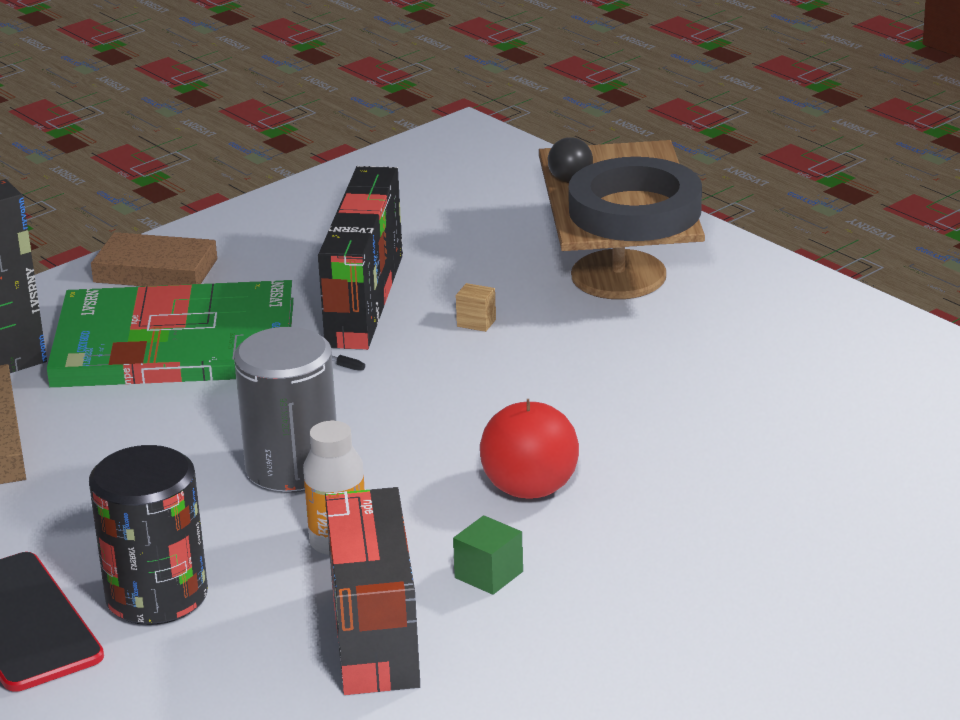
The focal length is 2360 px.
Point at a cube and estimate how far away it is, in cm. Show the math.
Position in the image: (488, 554)
Opposite edges: (453, 540), (522, 569)
Apparent span = sqrt((522 - 453)**2 + (569 - 540)**2) = 75 px
Physical span ~ 5.7 cm
Distance = focal length * physical span / apparent span = 2360 * 5.7 / 75 = 179.4 cm
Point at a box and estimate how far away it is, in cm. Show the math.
Position in the image: (153, 260)
Opposite edges: (96, 256), (212, 265)
Apparent span = sqrt((212 - 96)**2 + (265 - 256)**2) = 116 px
Physical span ~ 10.4 cm
Distance = focal length * physical span / apparent span = 2360 * 10.4 / 116 = 211.6 cm
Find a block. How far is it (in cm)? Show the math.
Position in the image: (476, 307)
Opposite edges: (476, 285), (476, 329)
Apparent span = 329 - 285 = 44 px
Physical span ~ 3.8 cm
Distance = focal length * physical span / apparent span = 2360 * 3.8 / 44 = 203.8 cm
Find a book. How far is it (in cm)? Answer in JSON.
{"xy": [161, 331], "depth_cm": 201.2}
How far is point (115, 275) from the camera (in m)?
2.122
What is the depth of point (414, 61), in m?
4.906
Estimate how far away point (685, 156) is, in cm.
447.1
